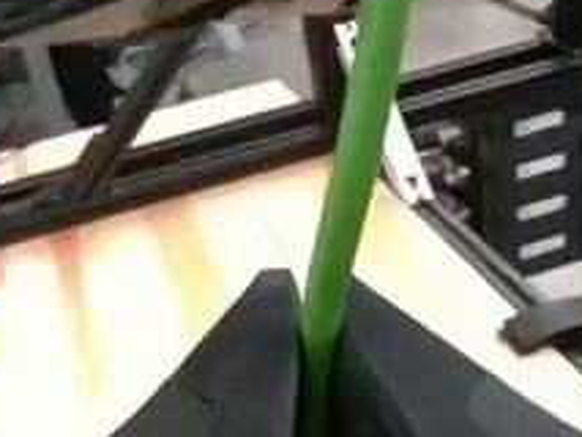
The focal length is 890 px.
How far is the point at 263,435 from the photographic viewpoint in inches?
2.59

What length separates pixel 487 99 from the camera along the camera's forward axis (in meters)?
0.761

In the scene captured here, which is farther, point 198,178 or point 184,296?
point 198,178

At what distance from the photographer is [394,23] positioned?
3.03 inches

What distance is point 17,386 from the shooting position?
0.530 m

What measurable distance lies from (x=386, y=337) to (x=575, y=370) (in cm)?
42.4

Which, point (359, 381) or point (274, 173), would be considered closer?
point (359, 381)

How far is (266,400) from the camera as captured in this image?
7.2cm

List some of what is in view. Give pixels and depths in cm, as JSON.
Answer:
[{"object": "stem", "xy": [367, 88], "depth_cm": 8.0}]

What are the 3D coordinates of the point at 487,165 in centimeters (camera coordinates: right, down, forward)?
(17.0, -4.8, 78.4)

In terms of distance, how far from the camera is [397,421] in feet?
0.233

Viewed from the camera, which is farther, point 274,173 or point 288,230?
point 274,173

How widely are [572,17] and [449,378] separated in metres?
0.764

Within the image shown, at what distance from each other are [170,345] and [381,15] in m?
0.485

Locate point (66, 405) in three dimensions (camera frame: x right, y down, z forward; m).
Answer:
(-0.129, 0.107, 0.509)

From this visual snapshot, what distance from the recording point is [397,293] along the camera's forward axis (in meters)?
0.558

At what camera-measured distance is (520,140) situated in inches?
30.79

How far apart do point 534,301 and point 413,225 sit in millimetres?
118
